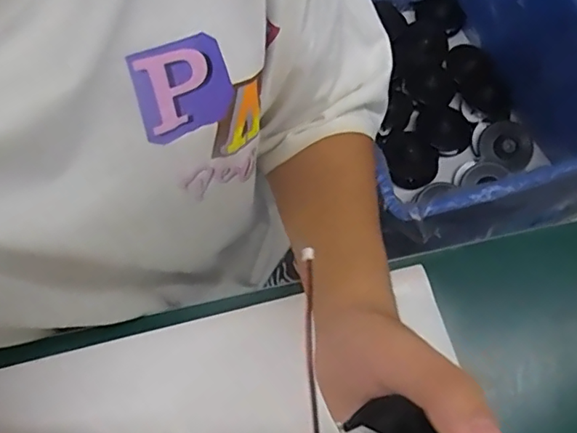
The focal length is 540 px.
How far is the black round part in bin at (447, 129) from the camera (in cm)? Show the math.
Opposite edges: (415, 129), (471, 129)
Actual size ≈ 10.3 cm
Size in pixels = 471 - 415 = 56 px
Depth = focal length * actual size / size in pixels = 540 * 10.3 / 56 = 99.3 cm
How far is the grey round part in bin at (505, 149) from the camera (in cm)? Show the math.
Opposite edges: (477, 146), (533, 146)
Actual size ≈ 9.9 cm
Size in pixels = 533 - 477 = 56 px
Depth = focal length * actual size / size in pixels = 540 * 9.9 / 56 = 95.5 cm
